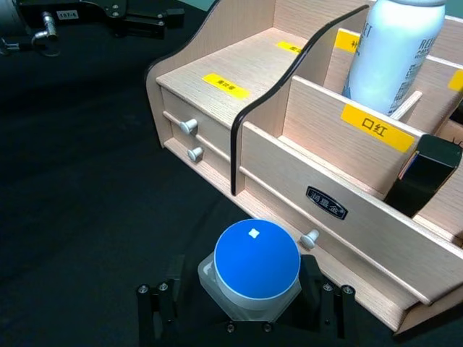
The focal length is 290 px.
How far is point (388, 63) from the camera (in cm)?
18.2
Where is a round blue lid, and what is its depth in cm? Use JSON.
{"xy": [253, 264], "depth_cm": 17.3}
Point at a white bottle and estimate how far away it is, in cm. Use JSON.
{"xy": [393, 54], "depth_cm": 17.7}
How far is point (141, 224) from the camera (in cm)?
25.4
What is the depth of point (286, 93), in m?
0.231
